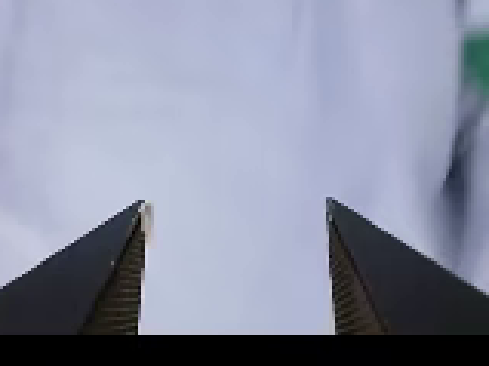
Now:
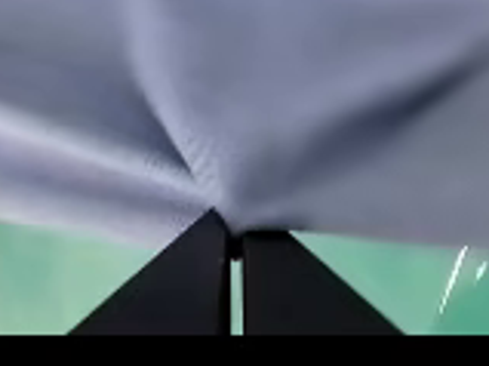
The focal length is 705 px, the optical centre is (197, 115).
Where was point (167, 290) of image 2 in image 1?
on the gripper
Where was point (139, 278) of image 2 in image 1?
on the gripper
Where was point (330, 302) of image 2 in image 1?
on the gripper
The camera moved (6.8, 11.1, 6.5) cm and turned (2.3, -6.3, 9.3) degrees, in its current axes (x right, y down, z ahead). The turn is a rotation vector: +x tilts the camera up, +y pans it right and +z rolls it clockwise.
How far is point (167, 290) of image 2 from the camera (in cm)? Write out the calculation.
Same point in image 1: it moves with the camera, so can't triangulate
Depth ≈ 11.8 cm
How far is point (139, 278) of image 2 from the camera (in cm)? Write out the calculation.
Same point in image 1: it moves with the camera, so can't triangulate
Depth ≈ 12.4 cm
